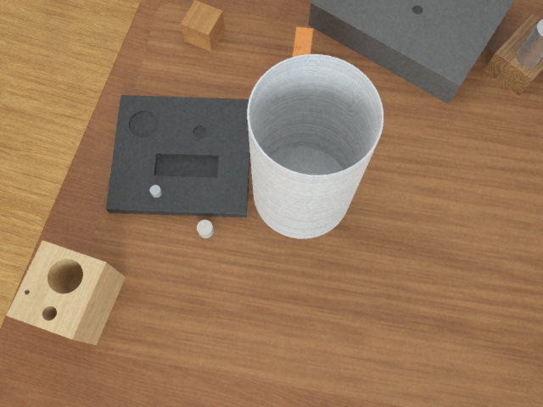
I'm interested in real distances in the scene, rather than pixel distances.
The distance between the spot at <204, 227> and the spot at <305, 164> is 130 mm.
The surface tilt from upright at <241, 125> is 90 deg.
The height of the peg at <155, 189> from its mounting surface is 9 mm.
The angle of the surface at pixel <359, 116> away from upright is 0 deg.
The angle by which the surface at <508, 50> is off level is 0 deg.
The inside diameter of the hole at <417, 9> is 12 mm.
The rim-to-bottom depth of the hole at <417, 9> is 6 mm.
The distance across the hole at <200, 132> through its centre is 16 mm.
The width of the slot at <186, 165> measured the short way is 25 mm.
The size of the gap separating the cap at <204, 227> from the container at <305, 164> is 50 mm.
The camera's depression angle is 72 deg.
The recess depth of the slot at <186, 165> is 9 mm.
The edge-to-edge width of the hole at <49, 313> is 13 mm.
